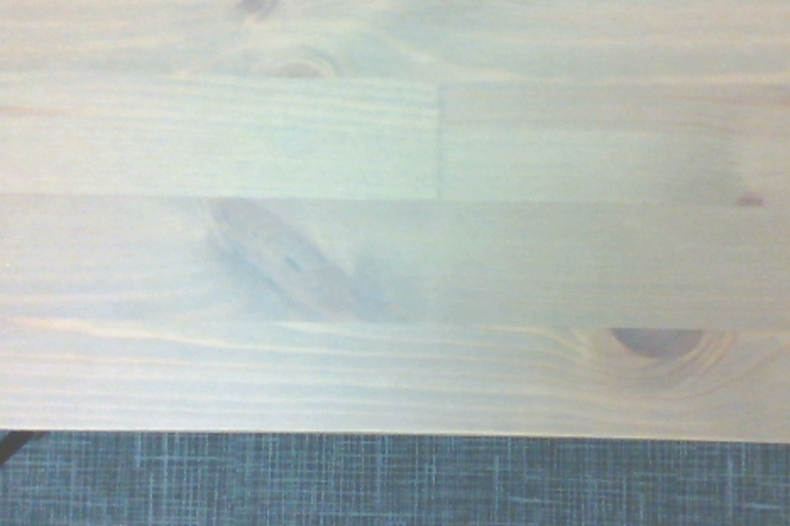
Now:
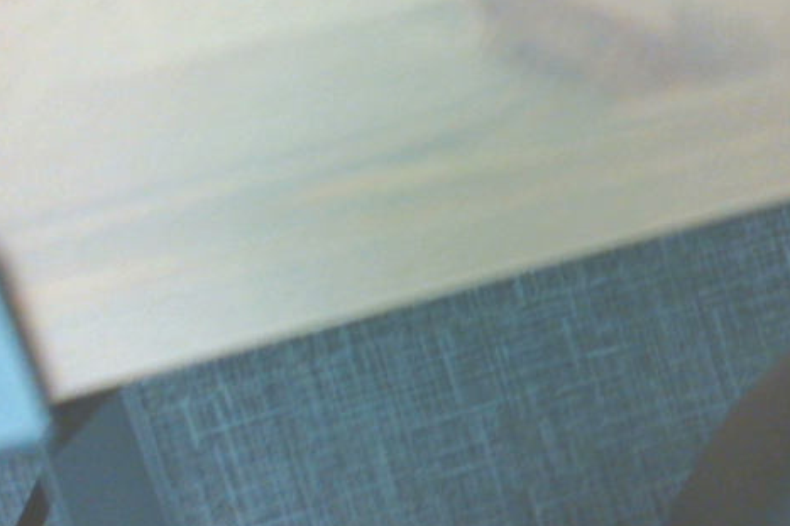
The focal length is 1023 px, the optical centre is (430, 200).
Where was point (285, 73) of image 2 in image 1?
[58, 217]
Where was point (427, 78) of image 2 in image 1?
[159, 251]
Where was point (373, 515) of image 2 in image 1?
out of view
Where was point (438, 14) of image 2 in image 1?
[184, 207]
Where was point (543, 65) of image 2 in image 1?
[249, 266]
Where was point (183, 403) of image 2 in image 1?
hidden
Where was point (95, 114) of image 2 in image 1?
out of view
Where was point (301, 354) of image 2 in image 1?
hidden
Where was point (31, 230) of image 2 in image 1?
out of view
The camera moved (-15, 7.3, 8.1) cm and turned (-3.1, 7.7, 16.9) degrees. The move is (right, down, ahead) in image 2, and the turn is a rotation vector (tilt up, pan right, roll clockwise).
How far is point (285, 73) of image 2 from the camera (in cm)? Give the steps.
Same point in image 1: (58, 217)
Lens distortion: small
Corrected for the turn = (58, 217) rotated by (3.1, -7.7, -16.9) degrees = (-89, 296)
Parallax in x = -89 - 285 = -374 px
Pixels from centre = -89 - 430 = -519 px
Depth = (focal length · move right - pixels from centre · move ahead) / parallax = (1023 · (-15) - (-519) · 8.1) / (-374) = (-15345 - (-4203.9)) / (-374) = -11141.1 / (-374) = 29.8 cm
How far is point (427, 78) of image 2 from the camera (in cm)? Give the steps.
Same point in image 1: (159, 251)
Lens distortion: small
Corrected for the turn = (159, 251) rotated by (3.1, -7.7, -16.9) degrees = (29, 298)
Parallax in x = 29 - 427 = -398 px
Pixels from centre = 29 - 430 = -401 px
Depth = (focal length · move right - pixels from centre · move ahead) / parallax = (1023 · (-15) - (-401) · 8.1) / (-398) = (-15345 - (-3248.1)) / (-398) = -12096.9 / (-398) = 30.4 cm
